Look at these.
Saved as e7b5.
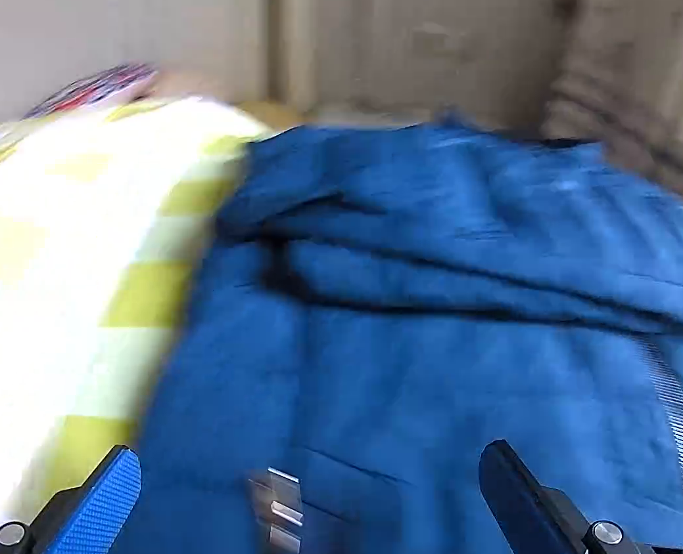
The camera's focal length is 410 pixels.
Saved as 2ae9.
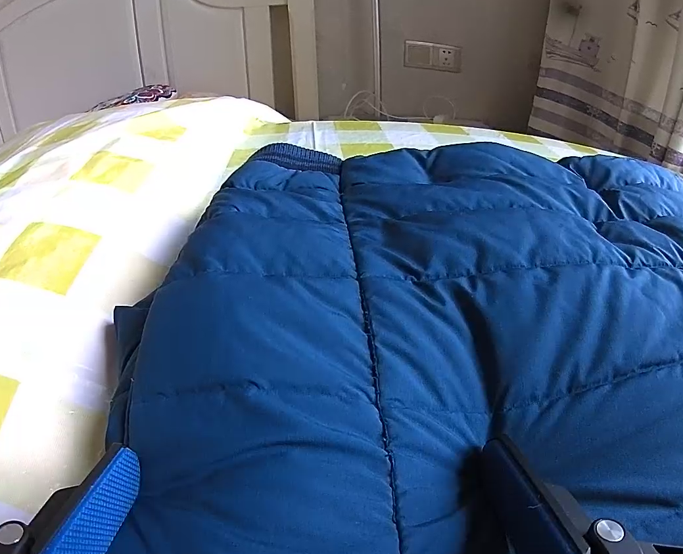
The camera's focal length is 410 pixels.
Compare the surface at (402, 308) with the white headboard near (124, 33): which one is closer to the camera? The surface at (402, 308).
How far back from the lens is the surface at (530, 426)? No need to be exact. ~11 cm.
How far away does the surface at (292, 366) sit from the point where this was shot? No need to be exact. ~11 cm.
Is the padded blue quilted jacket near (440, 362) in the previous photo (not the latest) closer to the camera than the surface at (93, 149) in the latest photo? Yep.
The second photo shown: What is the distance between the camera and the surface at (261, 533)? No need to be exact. ~8 cm.
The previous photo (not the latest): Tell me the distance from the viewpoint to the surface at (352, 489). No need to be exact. ~12 cm.
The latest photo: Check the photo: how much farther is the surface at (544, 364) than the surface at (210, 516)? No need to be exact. ~3 cm.
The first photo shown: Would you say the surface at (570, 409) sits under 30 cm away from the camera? Yep.
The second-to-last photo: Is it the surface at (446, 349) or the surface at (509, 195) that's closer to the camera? The surface at (446, 349).
